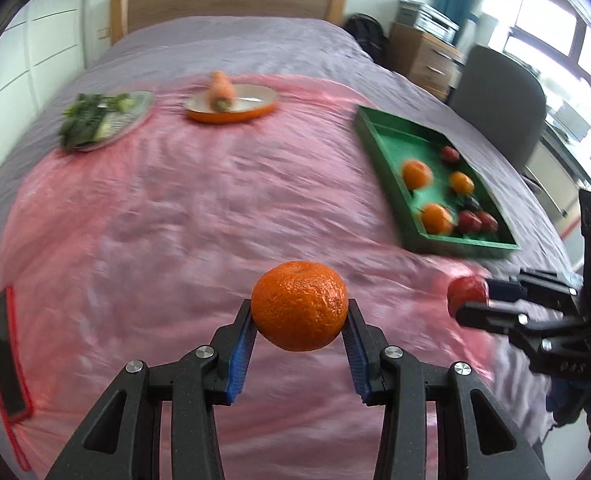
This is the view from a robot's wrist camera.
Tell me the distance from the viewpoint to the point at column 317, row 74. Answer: 574 mm
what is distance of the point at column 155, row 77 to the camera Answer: 436 mm
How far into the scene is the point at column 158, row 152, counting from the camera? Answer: 271 mm
